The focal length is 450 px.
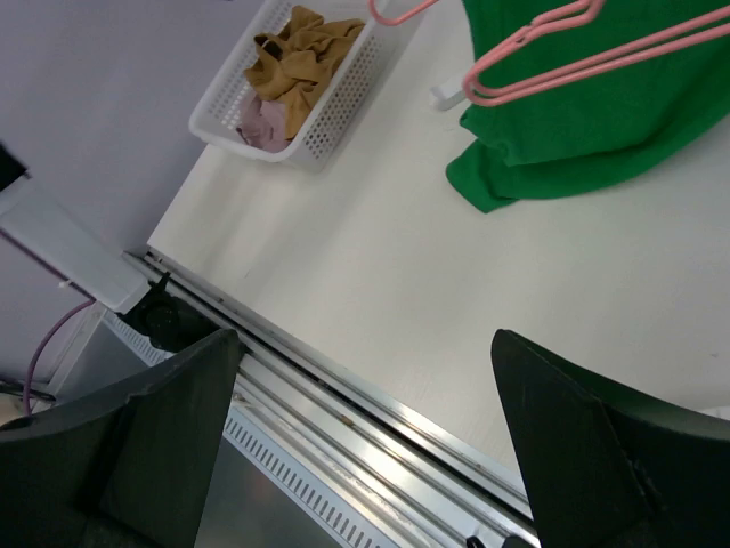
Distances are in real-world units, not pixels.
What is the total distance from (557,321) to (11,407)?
0.950m

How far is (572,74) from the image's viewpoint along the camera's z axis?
0.344m

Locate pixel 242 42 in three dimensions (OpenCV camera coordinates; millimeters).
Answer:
(-218, -405, 760)

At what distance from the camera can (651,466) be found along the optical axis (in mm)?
66

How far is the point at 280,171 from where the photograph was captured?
75.5cm

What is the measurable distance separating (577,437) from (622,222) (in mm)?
467

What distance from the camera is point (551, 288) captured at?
1.614 ft

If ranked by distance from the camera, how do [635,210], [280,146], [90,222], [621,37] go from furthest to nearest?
[90,222] → [280,146] → [635,210] → [621,37]

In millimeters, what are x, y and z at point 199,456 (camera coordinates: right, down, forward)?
(-44, 46, 115)

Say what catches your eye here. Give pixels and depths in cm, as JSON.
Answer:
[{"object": "metal rail", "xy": [376, 400], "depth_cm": 53.9}]

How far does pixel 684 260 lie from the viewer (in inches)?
17.45

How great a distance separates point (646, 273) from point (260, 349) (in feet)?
1.613

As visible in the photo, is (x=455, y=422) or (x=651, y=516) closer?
(x=651, y=516)

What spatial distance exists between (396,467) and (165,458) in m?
0.445

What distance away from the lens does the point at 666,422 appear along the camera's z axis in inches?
2.83

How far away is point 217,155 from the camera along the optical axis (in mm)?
850

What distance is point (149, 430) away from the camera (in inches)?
3.50

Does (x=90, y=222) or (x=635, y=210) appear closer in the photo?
(x=635, y=210)
